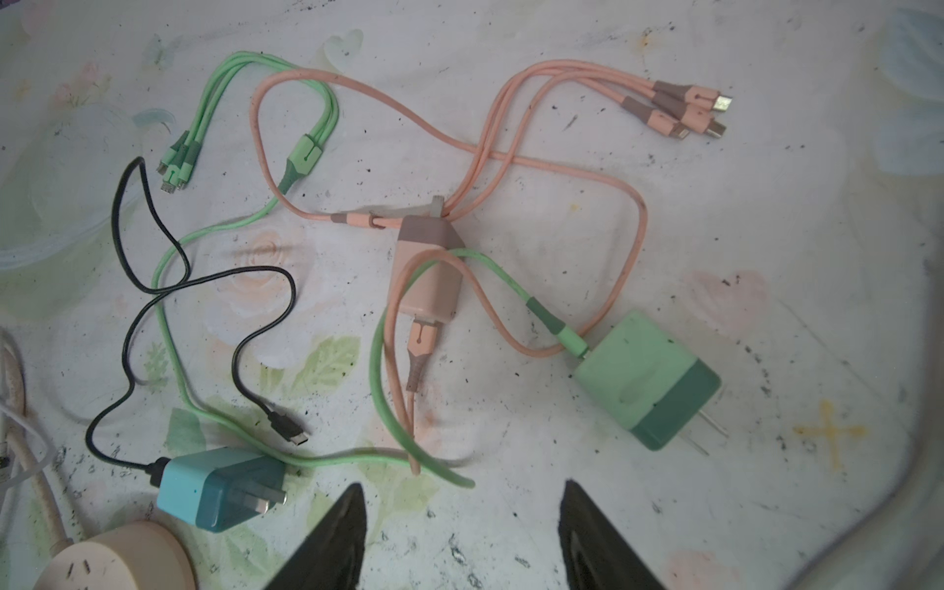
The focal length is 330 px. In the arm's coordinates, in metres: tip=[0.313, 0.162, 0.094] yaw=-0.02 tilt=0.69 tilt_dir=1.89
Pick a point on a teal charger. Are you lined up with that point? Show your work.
Teal charger: at (221, 486)
Where the gripper would land if lowered vertically: (501, 441)
Offset right in the picture ≈ -0.137 m
Offset up in the picture ≈ -0.018 m
Picture right, in the arm's axes = (cos(yaw), sin(yaw)) = (cos(-0.02), sin(-0.02)) = (1.000, -0.020)
Picture up, in the arm's axes = (-sin(yaw), cos(yaw)) = (0.020, 1.000)
Move = offset right * picture right + offset up * picture up = -0.137 * (1.000, -0.020) + (-0.018) * (0.020, 1.000) = (-0.137, -0.015) m
New position = tip + move = (0.313, 0.162) + (-0.137, -0.015) = (0.176, 0.147) m
Distance to move = sqrt((-0.137)^2 + (-0.015)^2) = 0.138 m
Lined up (within 0.02 m)? 0.138 >= 0.02, so no
